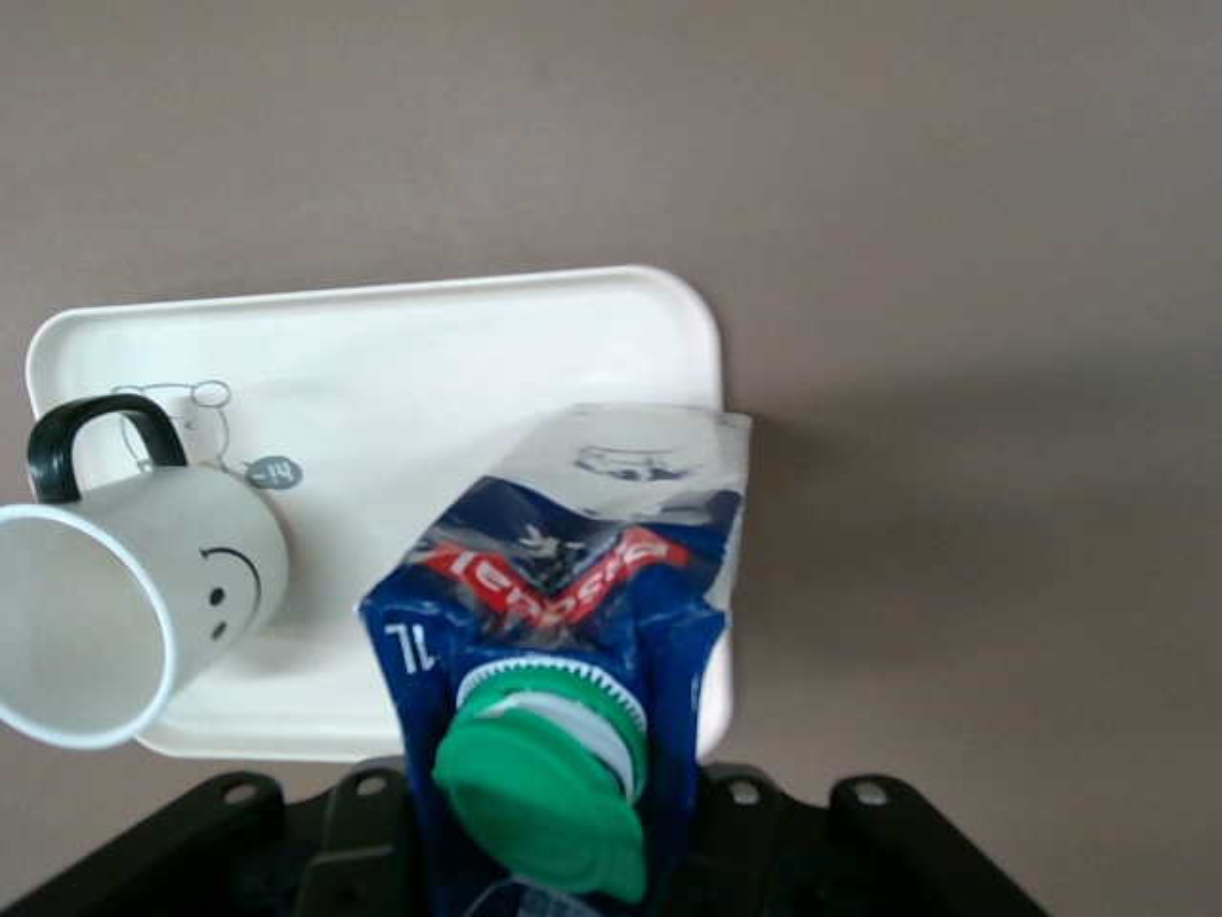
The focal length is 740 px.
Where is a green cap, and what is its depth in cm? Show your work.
Location: (541, 753)
Endpoints: (434, 780), (642, 780)
Span in pixels = 642 − 434 = 208 px
True span ≈ 3.2 cm
Distance from the camera = focal length × true span ÷ span in pixels = 740 × 3.2 ÷ 208 = 11.4 cm
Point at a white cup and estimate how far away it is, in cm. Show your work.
Location: (104, 629)
Endpoints: (144, 398), (144, 728)
Span in pixels = 728 − 398 = 330 px
True span ≈ 13.3 cm
Distance from the camera = focal length × true span ÷ span in pixels = 740 × 13.3 ÷ 330 = 29.8 cm
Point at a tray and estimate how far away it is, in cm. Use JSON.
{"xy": [363, 402], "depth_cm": 32.0}
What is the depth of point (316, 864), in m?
0.094
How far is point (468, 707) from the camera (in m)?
0.106
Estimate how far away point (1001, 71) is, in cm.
26.4
